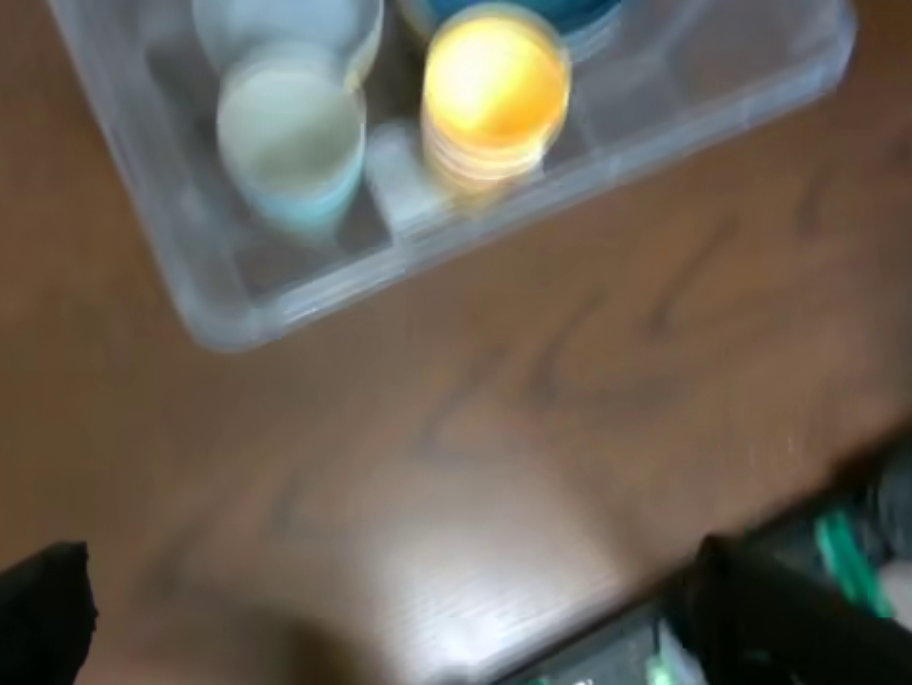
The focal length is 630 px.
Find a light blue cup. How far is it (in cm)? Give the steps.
Location: (290, 118)
Edges: (219, 139), (363, 147)
Span in pixels = √((363 − 219)² + (147 − 139)²) = 144 px
Real span ≈ 7.5 cm
Depth = focal length × real span / span in pixels = 630 × 7.5 / 144 = 32.8 cm
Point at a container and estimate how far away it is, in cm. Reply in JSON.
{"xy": [710, 64], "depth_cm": 47.1}
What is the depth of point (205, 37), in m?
0.388
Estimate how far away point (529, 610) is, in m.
0.440
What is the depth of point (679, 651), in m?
0.431
